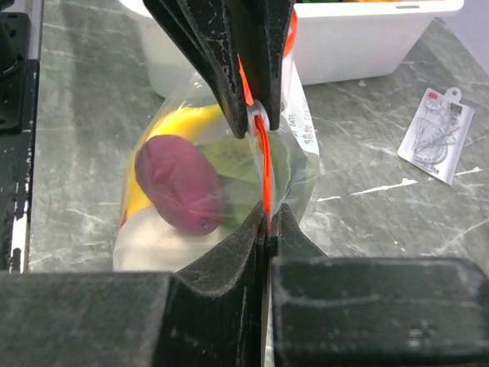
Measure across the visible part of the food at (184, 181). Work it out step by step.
Actual size ≈ 4.2 cm
Edges: (153, 205), (210, 163)
Size in the image = √((210 − 153)² + (205 − 163)²) = 71 px
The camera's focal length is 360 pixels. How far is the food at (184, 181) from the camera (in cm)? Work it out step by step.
Depth = focal length × actual size ÷ size in the image = 360 × 4.2 ÷ 71 = 21.3 cm
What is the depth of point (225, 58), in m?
0.135
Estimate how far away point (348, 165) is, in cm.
45.9
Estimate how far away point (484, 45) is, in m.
0.663
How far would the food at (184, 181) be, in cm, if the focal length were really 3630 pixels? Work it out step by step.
Depth = focal length × actual size ÷ size in the image = 3630 × 4.2 ÷ 71 = 214.7 cm
